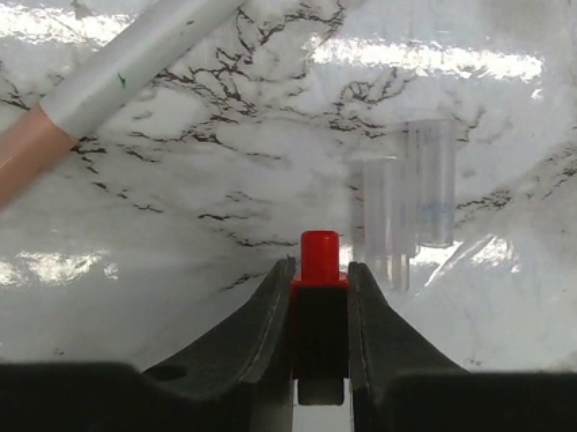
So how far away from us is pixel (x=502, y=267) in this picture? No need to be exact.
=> 7 in
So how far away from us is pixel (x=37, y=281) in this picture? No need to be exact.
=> 6 in
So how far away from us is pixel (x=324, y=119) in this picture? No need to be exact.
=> 6 in
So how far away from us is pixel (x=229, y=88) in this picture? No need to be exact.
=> 6 in
